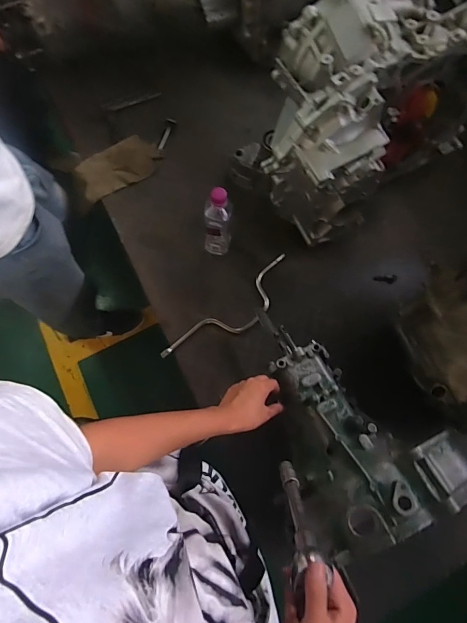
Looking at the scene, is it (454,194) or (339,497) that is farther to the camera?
(454,194)

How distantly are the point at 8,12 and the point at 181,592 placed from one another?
126.7 cm

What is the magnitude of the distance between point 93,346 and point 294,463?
110.2 cm

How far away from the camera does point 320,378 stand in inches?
24.58

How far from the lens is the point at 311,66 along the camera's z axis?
667 millimetres

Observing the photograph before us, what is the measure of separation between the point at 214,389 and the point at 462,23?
88.8 centimetres

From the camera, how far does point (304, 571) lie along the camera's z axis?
356 millimetres

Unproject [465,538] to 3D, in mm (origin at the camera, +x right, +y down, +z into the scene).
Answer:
(454, 444, 730)

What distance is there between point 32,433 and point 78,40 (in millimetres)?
1121

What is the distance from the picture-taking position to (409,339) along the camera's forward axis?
0.632 m

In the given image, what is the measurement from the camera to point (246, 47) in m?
1.086

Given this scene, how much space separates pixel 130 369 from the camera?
145.1 centimetres

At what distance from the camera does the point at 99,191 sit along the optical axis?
0.947m

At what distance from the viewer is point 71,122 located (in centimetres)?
119.3

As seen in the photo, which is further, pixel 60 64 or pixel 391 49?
pixel 60 64

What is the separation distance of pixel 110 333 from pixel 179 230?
2.449 feet

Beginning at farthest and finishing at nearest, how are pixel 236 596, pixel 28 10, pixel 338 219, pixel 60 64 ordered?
pixel 60 64 > pixel 28 10 > pixel 338 219 > pixel 236 596

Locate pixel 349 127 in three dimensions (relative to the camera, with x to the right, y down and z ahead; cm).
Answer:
(19.9, -31.7, 64.2)

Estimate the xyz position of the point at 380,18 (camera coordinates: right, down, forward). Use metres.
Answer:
(0.249, -0.495, 0.630)

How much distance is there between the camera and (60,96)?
3.707 feet

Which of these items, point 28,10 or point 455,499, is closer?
point 455,499

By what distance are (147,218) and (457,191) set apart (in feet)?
3.197

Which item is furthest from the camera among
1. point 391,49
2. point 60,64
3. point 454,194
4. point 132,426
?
point 454,194
